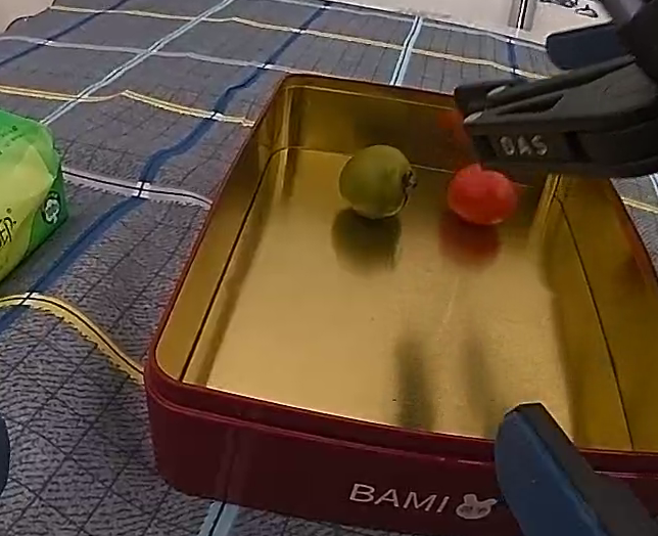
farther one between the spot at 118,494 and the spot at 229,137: The spot at 229,137.
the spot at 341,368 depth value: 24 cm.
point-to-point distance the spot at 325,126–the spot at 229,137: 6 cm.
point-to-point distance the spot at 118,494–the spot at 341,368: 10 cm.
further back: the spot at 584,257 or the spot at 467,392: The spot at 584,257.
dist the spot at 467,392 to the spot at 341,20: 48 cm.
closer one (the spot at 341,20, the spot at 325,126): The spot at 325,126.
